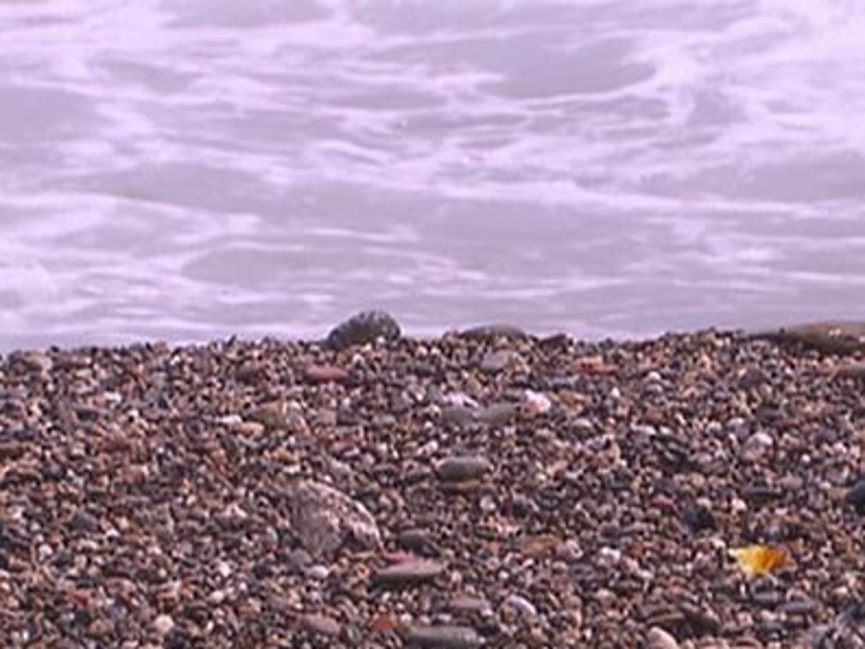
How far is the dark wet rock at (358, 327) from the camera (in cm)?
551.2
